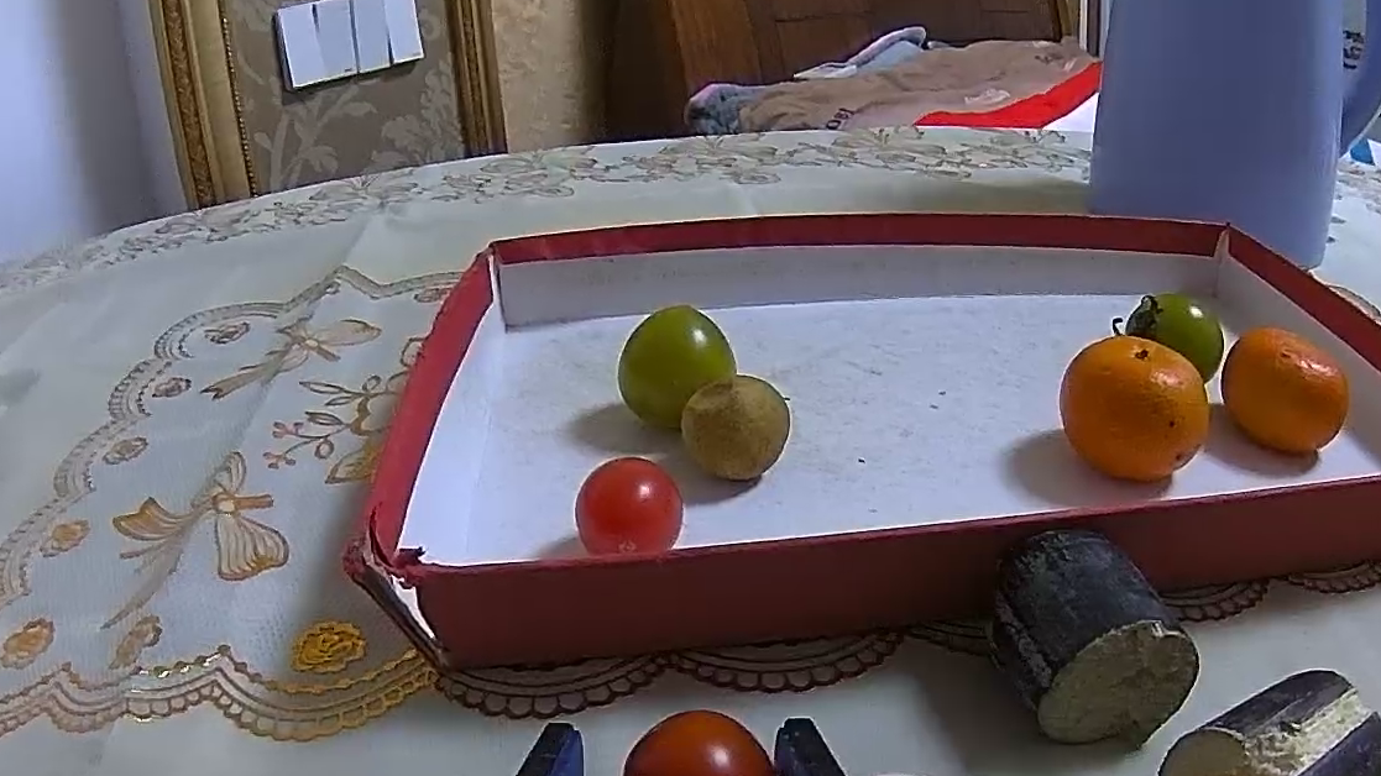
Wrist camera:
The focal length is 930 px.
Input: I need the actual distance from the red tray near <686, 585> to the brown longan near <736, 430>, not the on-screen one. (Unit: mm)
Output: 68 millimeters.
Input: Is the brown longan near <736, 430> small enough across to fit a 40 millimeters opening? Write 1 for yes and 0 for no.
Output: 1
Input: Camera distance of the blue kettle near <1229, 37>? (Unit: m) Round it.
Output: 0.35 meters.
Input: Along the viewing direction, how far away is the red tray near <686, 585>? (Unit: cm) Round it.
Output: 18 centimeters.
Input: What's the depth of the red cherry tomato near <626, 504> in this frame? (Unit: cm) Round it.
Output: 21 centimeters.
